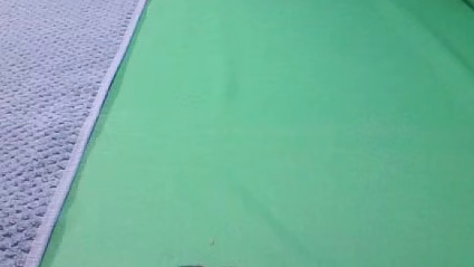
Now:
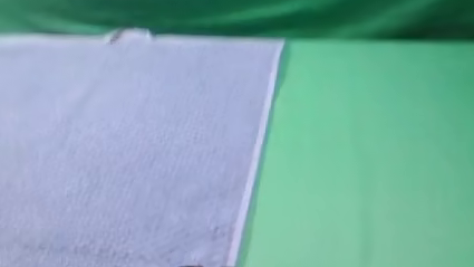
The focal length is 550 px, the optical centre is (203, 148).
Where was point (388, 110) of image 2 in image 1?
[259, 3]
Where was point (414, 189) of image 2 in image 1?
[283, 50]
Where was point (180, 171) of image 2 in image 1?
[46, 46]
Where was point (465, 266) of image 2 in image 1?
[330, 95]
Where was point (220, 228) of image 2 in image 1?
[87, 83]
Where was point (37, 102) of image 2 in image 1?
out of view
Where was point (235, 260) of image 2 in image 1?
[102, 104]
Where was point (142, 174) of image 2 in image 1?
[4, 50]
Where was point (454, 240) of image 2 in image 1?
[320, 80]
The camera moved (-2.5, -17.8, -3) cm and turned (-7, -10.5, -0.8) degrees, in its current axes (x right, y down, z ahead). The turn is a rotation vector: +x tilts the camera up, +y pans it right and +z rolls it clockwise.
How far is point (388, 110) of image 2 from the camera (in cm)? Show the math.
In image 1: (259, 3)
Lens distortion: small
Without the rotation = (259, 3) rotated by (7, 10.5, 0.8) degrees = (372, -77)
Disparity in y = -77 − 110 = -187 px
Pixels from centre = -77 − 148 = -225 px
Depth = (focal length × move down − pixels from centre × move ahead) / disparity = (550 × (-17.8) − (-225) × (-3)) / (-187) = (-9790 − 675) / (-187) = -10465 / (-187) = 56.0 cm
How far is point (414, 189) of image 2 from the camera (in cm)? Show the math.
In image 1: (283, 50)
Lens distortion: small
Without the rotation = (283, 50) rotated by (7, 10.5, 0.8) degrees = (396, -26)
Disparity in y = -26 − 189 = -215 px
Pixels from centre = -26 − 148 = -174 px
Depth = (focal length × move down − pixels from centre × move ahead) / disparity = (550 × (-17.8) − (-174) × (-3)) / (-215) = (-9790 − 522) / (-215) = -10312 / (-215) = 48.0 cm
